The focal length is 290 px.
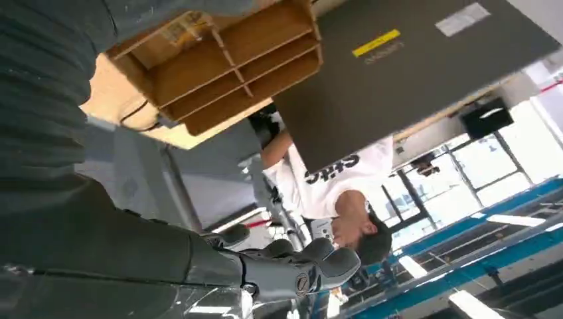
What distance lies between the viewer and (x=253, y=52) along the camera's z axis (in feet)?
1.09

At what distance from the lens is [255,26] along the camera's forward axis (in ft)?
1.13

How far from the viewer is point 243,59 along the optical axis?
0.33m

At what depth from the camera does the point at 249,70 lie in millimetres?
353
